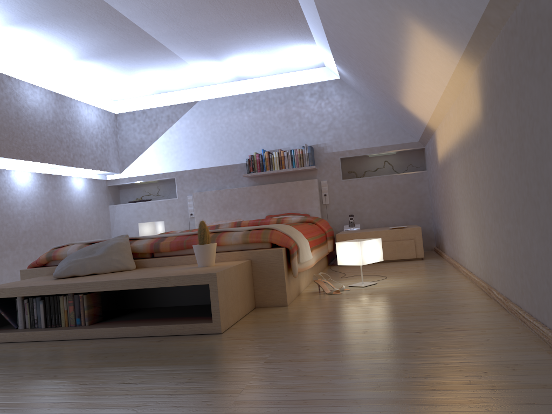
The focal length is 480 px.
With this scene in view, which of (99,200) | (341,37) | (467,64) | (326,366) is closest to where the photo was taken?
(326,366)

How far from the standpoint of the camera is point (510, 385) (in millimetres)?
1379

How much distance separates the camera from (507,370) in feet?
4.94

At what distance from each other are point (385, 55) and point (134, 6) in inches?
81.1

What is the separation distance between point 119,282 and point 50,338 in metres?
0.52

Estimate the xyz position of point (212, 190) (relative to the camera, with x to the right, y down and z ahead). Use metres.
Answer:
(-0.84, -0.22, 6.28)

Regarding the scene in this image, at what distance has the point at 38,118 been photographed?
16.6ft

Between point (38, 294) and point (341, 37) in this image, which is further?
point (341, 37)

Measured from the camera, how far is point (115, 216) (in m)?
6.60

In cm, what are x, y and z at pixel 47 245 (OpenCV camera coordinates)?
(-255, 42, 534)

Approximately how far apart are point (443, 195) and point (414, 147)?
1.42 m

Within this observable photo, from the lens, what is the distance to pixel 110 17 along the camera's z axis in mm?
4055

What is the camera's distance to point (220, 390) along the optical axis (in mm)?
1579

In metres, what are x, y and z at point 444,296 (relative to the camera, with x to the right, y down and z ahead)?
(0.99, 0.52, 2.81)

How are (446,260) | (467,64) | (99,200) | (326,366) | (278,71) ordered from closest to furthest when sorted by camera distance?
(326,366) → (467,64) → (446,260) → (278,71) → (99,200)

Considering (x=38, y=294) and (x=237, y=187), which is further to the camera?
(x=237, y=187)

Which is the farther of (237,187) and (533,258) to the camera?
(237,187)

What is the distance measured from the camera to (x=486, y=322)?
83.5 inches

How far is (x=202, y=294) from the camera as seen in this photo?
2992 millimetres

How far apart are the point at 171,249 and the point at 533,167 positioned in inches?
88.8

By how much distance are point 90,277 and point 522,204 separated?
2.33 meters

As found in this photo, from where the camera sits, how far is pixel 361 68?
4.56 metres

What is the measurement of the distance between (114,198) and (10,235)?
79.1 inches
